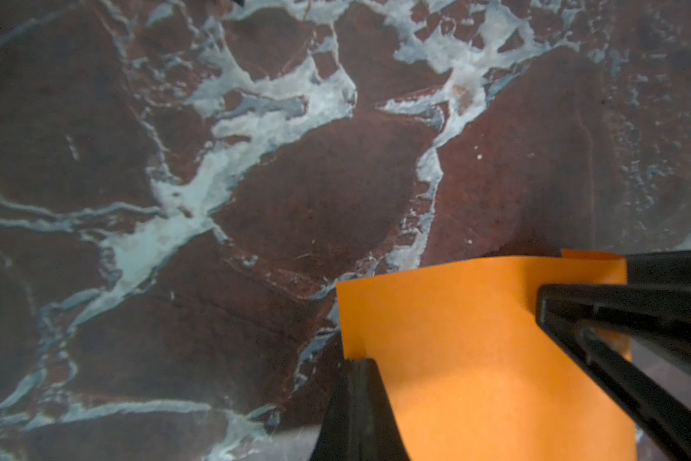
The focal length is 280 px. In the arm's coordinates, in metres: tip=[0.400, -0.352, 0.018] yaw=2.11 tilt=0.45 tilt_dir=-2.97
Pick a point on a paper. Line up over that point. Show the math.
Paper: at (490, 395)
Going straight down, the gripper lands at: (355, 363)
Gap right in the picture ≈ 0.050 m
Gap up in the picture ≈ -0.014 m
Picture right, in the arm's axes = (cos(yaw), sin(yaw)) = (cos(2.11), sin(2.11)) = (-0.513, 0.858)
Picture up, in the arm's axes = (-sin(yaw), cos(yaw)) = (-0.858, -0.513)
Move = gap right × picture right + gap up × picture up = 0.050 × (-0.513, 0.858) + (-0.014) × (-0.858, -0.513) = (-0.014, 0.050) m
Target = tip + move = (0.400, -0.352) + (-0.014, 0.050) = (0.386, -0.302) m
Distance to move = √((-0.014)² + 0.050²) = 0.052 m
Lined up already (within 0.02 m)? 0.052 ≥ 0.02, so no
